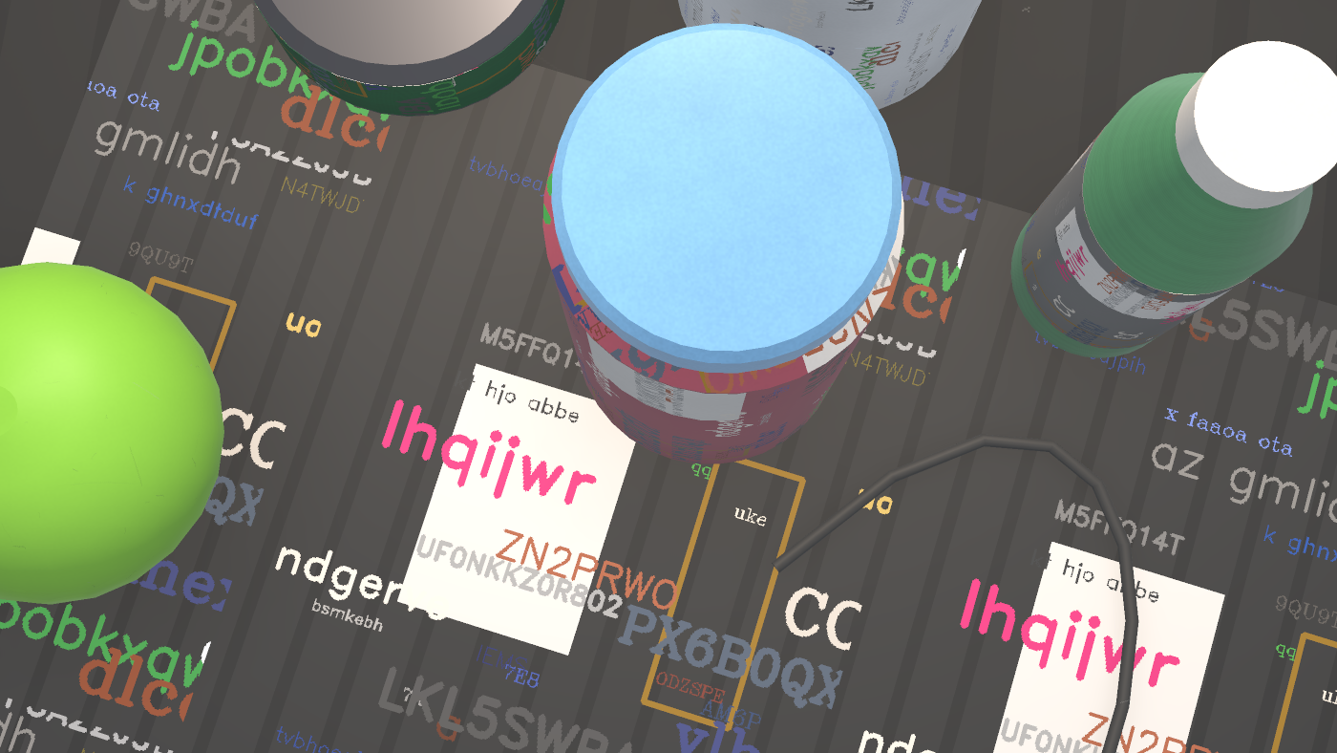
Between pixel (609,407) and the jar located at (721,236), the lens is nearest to the jar located at (721,236).
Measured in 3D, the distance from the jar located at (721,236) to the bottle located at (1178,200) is 101mm.
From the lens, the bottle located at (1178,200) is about 365mm away.
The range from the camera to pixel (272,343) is 482mm.
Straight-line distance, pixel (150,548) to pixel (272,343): 76mm.
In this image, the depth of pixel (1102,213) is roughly 388mm.
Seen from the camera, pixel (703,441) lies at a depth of 421mm.
